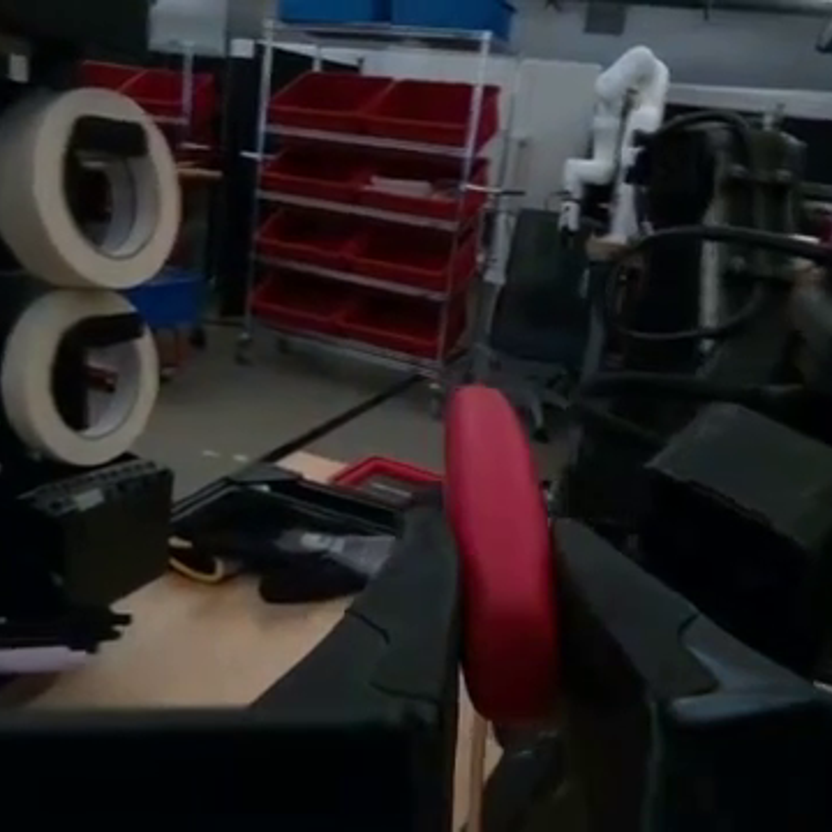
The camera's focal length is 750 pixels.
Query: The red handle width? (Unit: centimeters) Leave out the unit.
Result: 1.1
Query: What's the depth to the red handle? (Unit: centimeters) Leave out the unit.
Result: 9.9
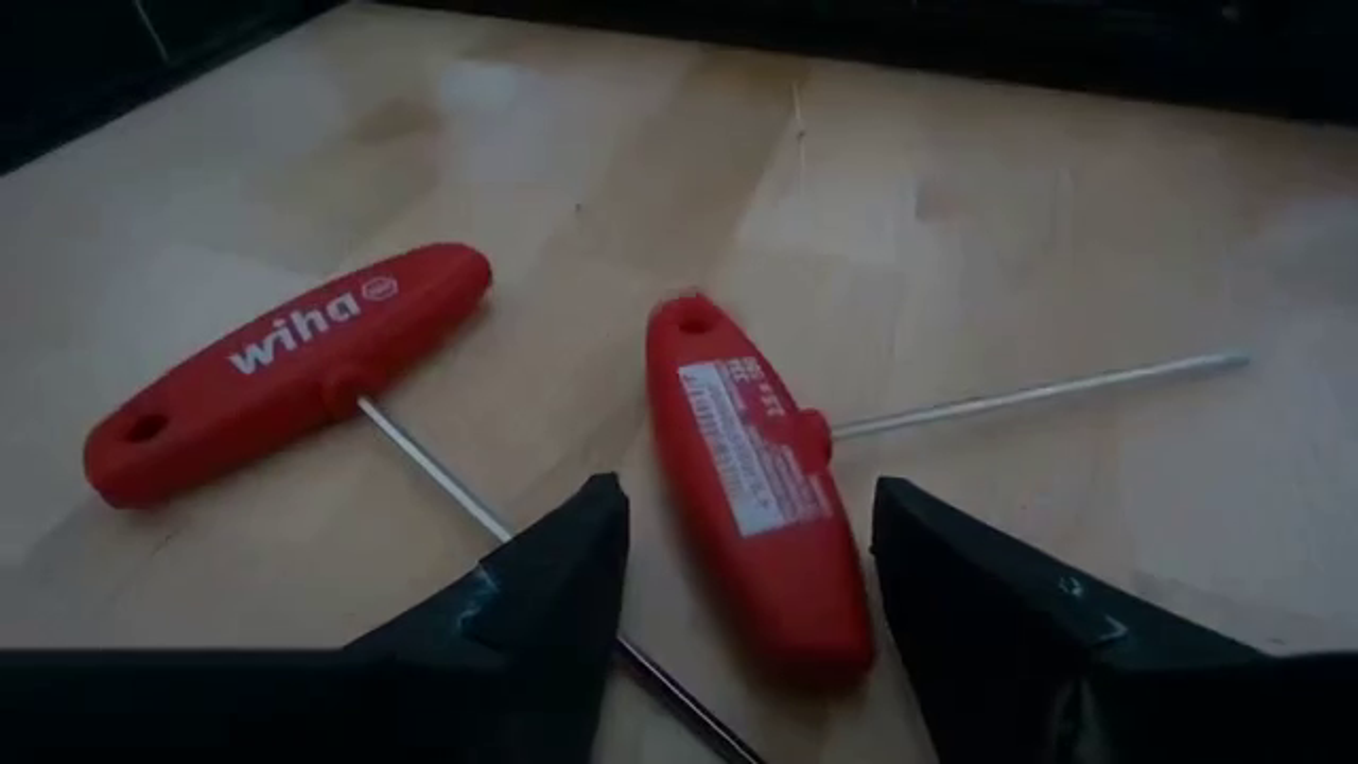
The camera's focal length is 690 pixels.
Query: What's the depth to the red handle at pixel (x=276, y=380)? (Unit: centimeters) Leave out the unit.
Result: 12.3
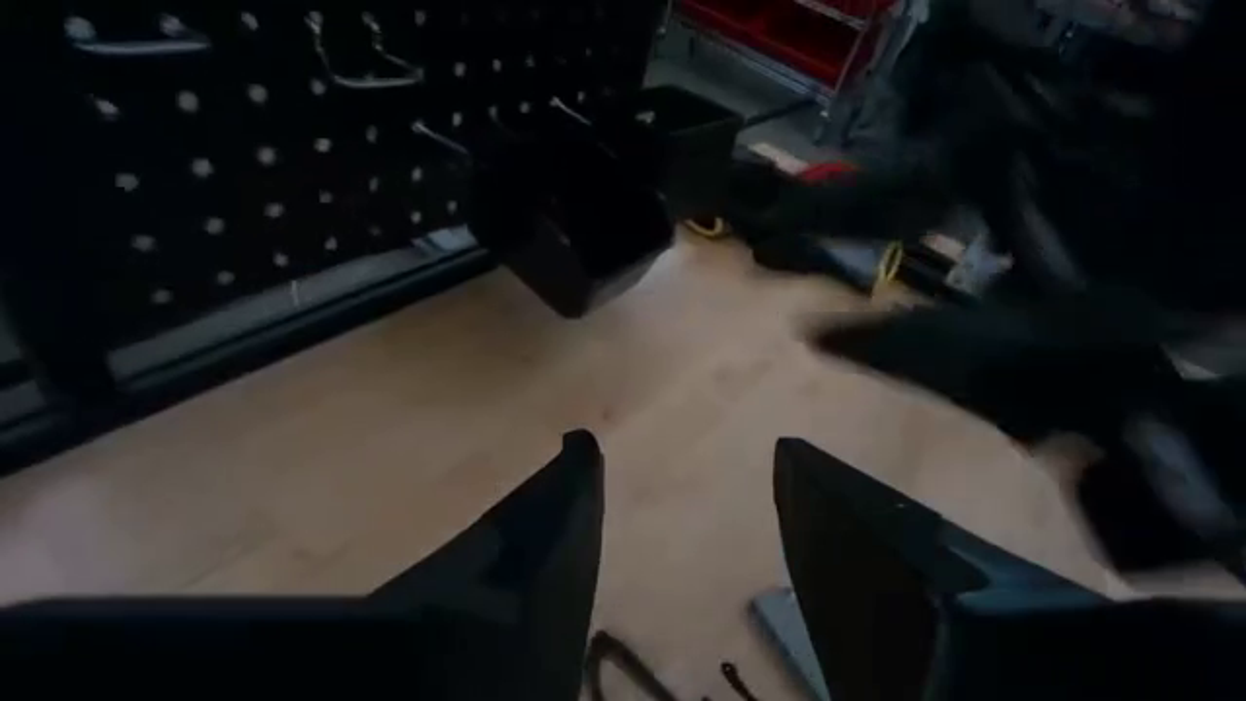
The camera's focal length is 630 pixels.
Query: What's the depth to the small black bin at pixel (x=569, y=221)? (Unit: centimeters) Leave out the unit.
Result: 37.1
